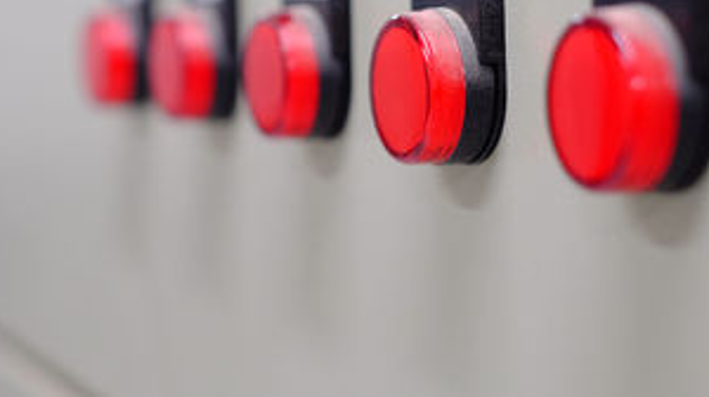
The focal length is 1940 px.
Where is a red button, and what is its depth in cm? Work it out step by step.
Location: (615, 98)
Opposite edges: (613, 187), (620, 8)
Size in the image = sqrt((620 - 613)^2 + (187 - 8)^2) = 179 px
Actual size ≈ 2.9 cm
Depth = focal length * actual size / size in the image = 1940 * 2.9 / 179 = 31.4 cm
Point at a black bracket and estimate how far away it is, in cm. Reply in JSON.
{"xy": [677, 3], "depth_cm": 31.6}
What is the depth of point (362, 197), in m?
0.415
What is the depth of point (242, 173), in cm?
46.8
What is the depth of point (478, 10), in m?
0.362
